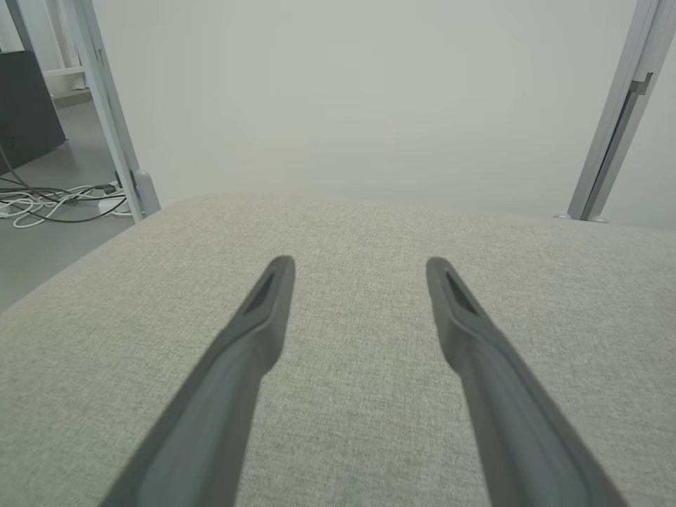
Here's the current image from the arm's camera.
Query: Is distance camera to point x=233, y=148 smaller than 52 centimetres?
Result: No
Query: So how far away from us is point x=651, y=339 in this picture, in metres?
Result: 0.209 metres
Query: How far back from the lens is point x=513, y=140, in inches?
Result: 23.4 inches
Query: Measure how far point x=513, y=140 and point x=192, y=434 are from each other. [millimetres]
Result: 677 millimetres
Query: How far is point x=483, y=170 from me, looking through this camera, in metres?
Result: 0.639 metres
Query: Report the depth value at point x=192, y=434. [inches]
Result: 2.4 inches
